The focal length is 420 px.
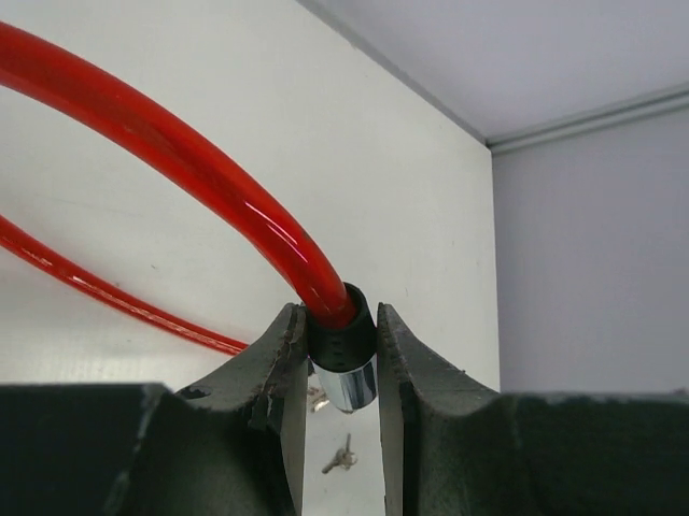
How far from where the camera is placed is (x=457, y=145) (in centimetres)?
68.7

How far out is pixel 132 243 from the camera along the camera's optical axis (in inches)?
11.36

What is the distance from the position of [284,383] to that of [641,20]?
24.13 inches

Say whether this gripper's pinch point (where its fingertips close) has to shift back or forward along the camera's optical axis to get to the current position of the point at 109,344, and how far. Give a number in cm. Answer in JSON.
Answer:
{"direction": "forward", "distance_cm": 12.2}

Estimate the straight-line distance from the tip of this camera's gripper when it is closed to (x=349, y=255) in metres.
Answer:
0.310

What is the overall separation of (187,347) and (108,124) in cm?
26.3

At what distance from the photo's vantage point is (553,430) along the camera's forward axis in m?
0.031

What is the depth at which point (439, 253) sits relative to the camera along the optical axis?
611mm

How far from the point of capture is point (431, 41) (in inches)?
20.35

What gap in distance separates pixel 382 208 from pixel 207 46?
0.257 metres

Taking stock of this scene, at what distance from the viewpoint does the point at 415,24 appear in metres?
0.487

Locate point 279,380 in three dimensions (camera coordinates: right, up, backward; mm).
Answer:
(-13, -23, -82)

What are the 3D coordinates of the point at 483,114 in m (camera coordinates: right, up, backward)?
(0.233, 0.248, -0.705)

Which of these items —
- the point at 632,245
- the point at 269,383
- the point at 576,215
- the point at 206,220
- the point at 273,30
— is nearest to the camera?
the point at 269,383

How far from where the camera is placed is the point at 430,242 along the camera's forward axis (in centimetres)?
59.2

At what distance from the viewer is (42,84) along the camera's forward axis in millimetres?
71

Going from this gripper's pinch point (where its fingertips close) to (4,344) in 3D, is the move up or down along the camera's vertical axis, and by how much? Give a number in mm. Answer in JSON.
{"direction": "down", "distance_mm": 28}

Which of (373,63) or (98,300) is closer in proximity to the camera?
(98,300)

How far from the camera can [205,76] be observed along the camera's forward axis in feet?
1.131

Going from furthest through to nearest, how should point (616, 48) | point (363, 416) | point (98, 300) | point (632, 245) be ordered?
1. point (632, 245)
2. point (616, 48)
3. point (363, 416)
4. point (98, 300)

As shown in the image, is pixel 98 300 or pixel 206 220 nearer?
pixel 98 300

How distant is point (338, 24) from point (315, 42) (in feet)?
0.154

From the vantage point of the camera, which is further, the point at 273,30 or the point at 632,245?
the point at 632,245

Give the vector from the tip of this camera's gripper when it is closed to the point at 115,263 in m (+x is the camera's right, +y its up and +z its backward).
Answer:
(-0.153, 0.017, -0.129)

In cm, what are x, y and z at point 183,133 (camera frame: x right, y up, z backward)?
(-3.1, 2.5, -8.0)

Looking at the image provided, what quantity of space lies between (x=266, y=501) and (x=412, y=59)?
581mm
